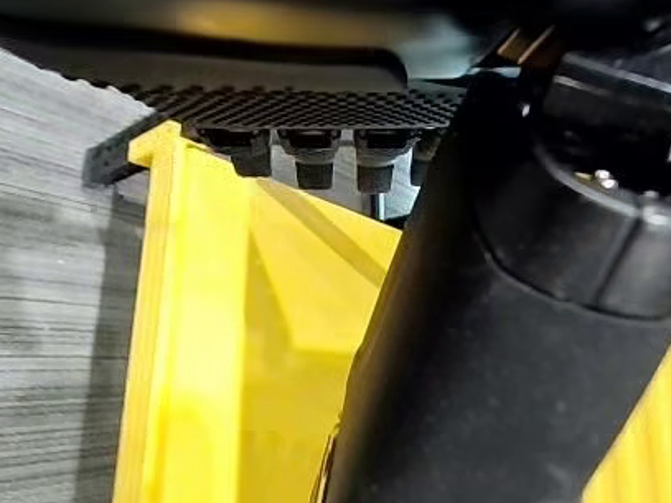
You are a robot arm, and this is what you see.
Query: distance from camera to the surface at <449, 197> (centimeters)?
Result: Around 6.1 centimeters.
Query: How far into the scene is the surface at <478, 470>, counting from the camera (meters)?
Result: Estimated at 0.071 meters.
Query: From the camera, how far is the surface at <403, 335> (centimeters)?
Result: Approximately 6.8 centimeters.
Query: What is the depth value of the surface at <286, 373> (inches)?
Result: Around 20.0 inches.
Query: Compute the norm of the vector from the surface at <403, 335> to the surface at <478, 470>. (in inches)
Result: The distance is about 0.9 inches.
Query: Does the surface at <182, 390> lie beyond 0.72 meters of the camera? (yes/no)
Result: No
